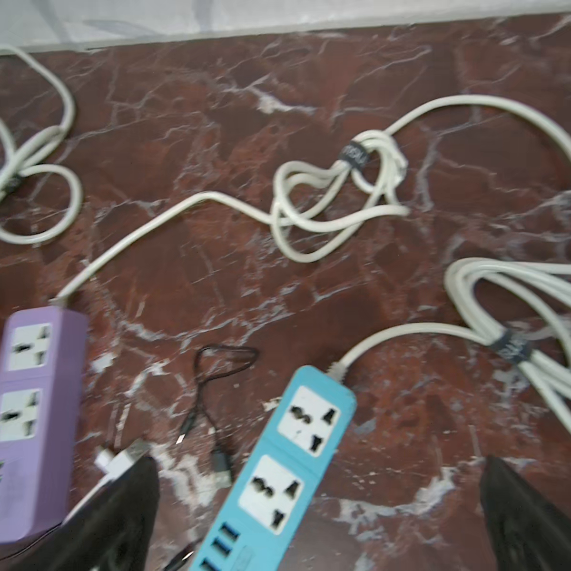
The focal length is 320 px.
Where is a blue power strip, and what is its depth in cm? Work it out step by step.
Pixel: (291, 454)
Endpoints: (245, 465), (310, 500)
Size in pixels = √((310 - 245)² + (500 - 465)²) = 74 px
True size ≈ 4.9 cm
Depth = focal length × true size / size in pixels = 320 × 4.9 / 74 = 21.2 cm
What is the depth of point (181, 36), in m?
0.414
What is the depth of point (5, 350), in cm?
26.7
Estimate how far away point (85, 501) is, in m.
0.252
